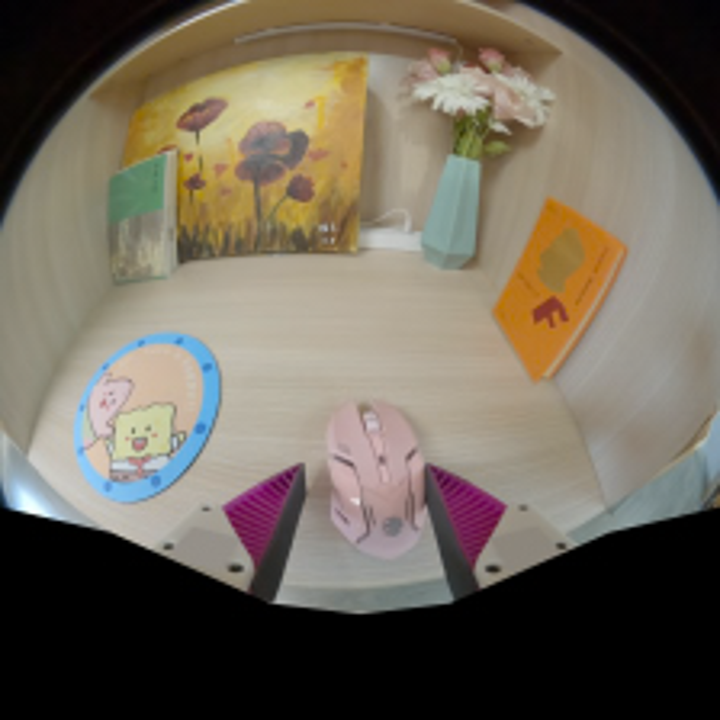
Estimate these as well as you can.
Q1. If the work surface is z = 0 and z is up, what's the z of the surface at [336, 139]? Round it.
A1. 20 centimetres.

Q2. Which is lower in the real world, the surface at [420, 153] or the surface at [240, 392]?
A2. The surface at [240, 392].

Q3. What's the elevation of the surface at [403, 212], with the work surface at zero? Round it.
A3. 6 centimetres.

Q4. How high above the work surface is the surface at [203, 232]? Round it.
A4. 6 centimetres.

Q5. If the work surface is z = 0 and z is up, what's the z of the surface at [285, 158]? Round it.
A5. 17 centimetres.

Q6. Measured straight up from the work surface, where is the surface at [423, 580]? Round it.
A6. 0 centimetres.

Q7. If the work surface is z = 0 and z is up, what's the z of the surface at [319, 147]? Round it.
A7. 19 centimetres.

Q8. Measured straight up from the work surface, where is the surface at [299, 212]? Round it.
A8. 8 centimetres.

